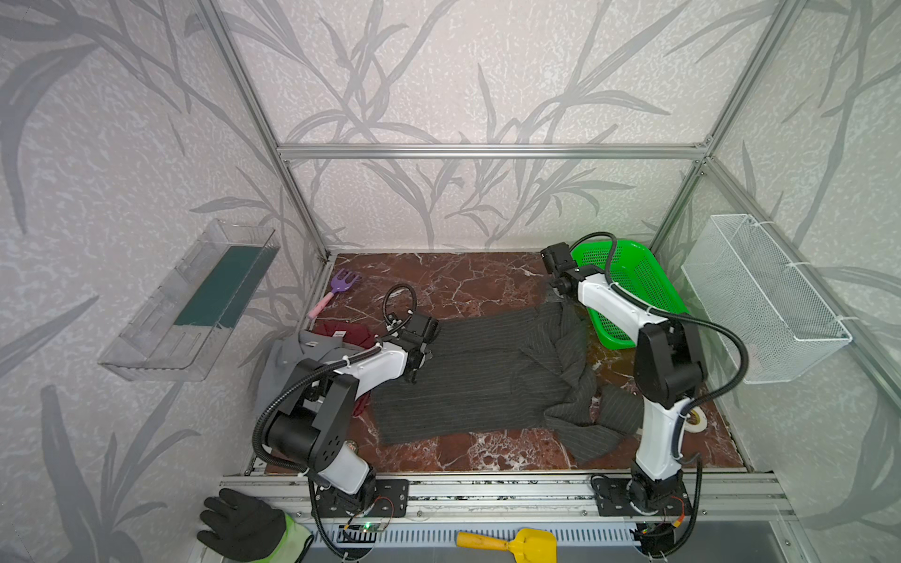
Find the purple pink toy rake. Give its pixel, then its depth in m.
(340, 284), 1.147 m
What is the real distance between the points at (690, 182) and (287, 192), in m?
1.22
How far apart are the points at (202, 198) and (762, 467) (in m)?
1.41
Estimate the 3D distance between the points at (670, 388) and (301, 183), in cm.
109.2
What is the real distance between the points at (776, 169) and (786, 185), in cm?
4.9
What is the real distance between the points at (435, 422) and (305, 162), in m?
0.82
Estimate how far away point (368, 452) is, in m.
0.82
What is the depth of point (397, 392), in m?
0.91
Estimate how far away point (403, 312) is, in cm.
108.7
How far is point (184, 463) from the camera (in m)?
0.69
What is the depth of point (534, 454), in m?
0.82
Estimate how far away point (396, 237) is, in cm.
125.0
